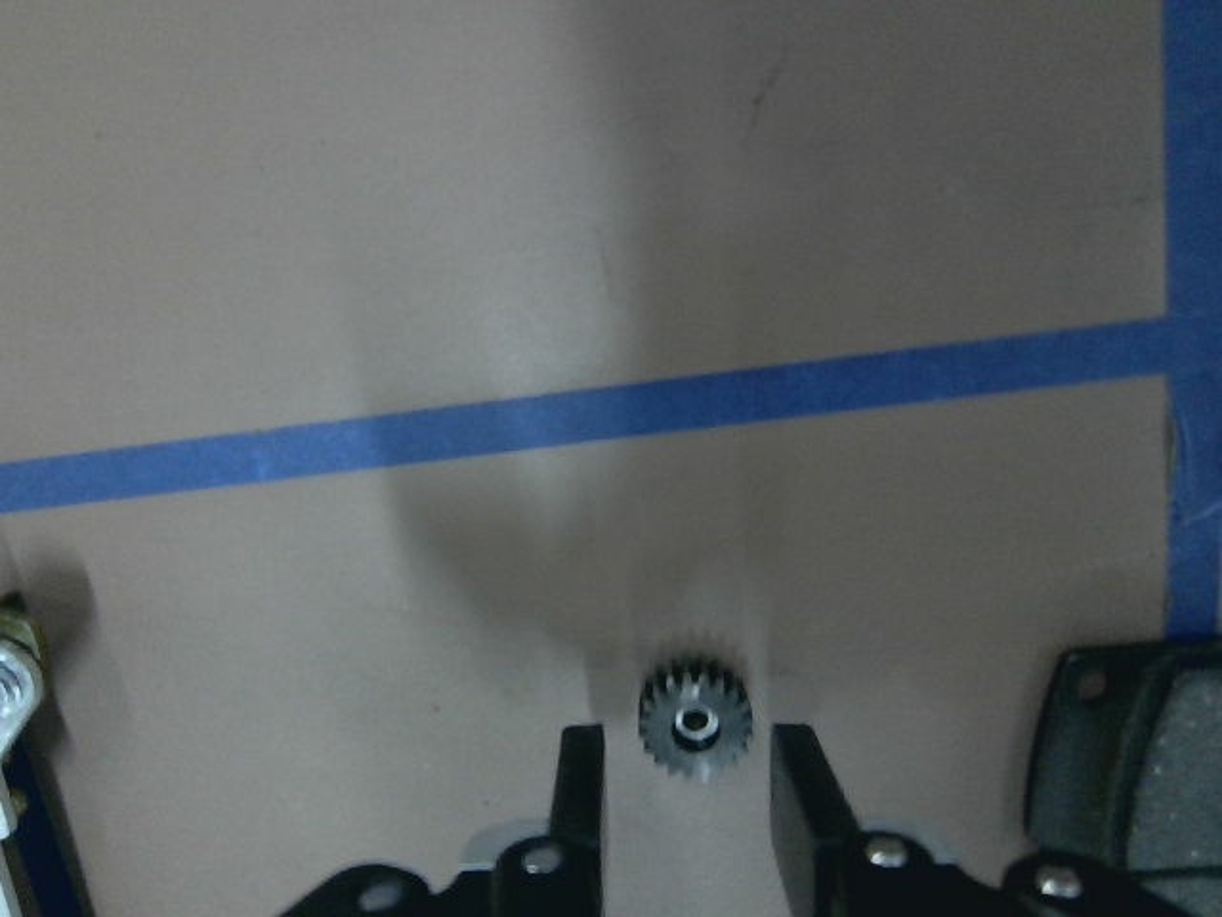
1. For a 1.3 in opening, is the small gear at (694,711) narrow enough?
Yep
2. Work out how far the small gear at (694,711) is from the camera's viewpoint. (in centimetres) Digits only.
18.2
